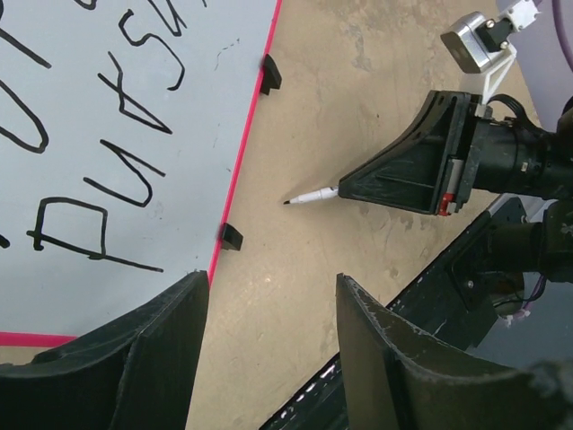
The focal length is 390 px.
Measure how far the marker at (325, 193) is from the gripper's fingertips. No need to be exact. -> 9 in
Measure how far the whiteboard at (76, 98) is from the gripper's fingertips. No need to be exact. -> 5 in
